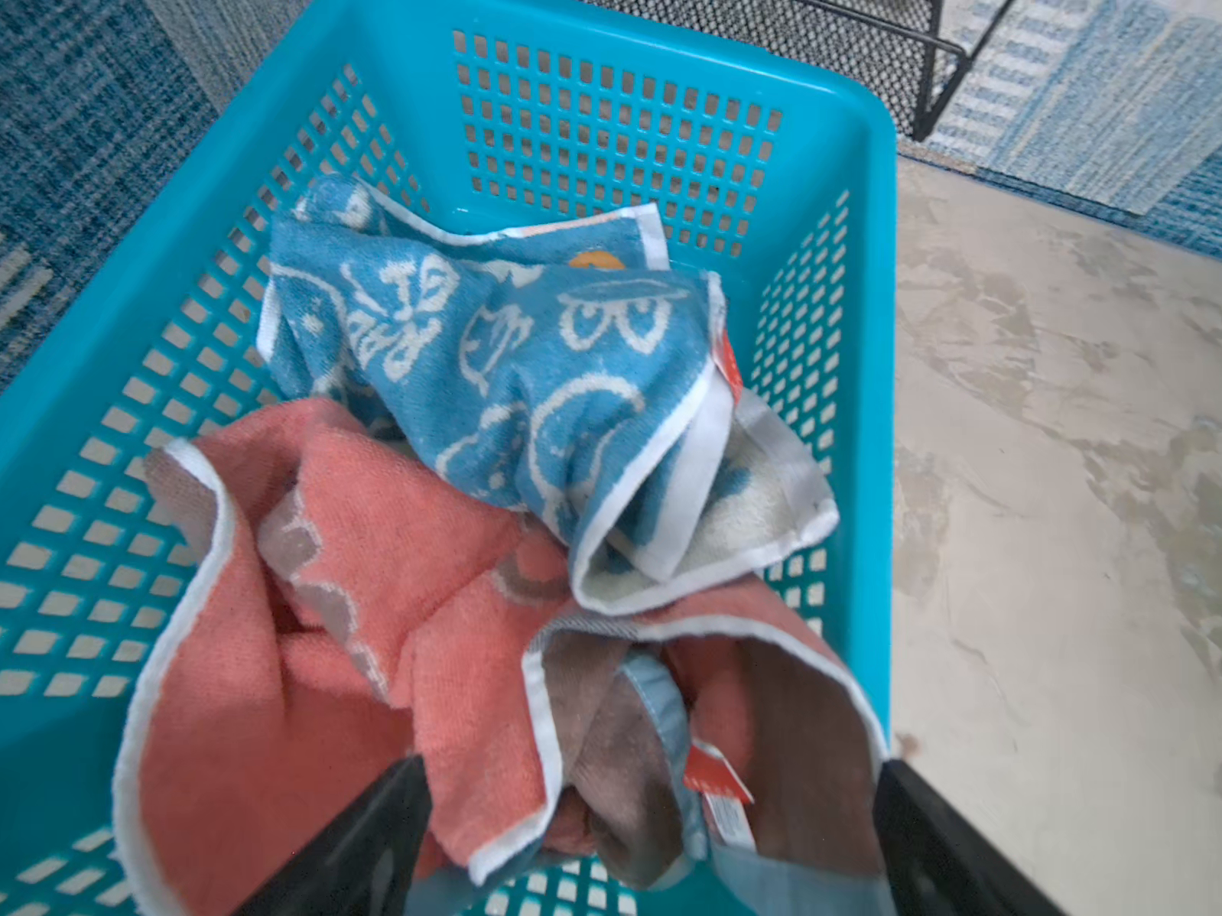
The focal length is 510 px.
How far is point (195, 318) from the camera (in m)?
0.189
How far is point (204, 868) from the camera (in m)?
0.132
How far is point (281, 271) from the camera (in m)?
0.195
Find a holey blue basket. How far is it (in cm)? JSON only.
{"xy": [509, 111], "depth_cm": 27.5}
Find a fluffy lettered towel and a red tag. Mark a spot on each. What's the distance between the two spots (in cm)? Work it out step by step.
Fluffy lettered towel: at (377, 627), depth ≈ 18.0 cm
Red tag: at (713, 777), depth ≈ 14.1 cm
Gap across the image ≈ 11.6 cm
Depth gap = 18.0 − 14.1 = 3.9 cm
Straight-line distance = √(gap across the image² + depth gap²) = √(11.6² + 3.9²) = 12.2 cm
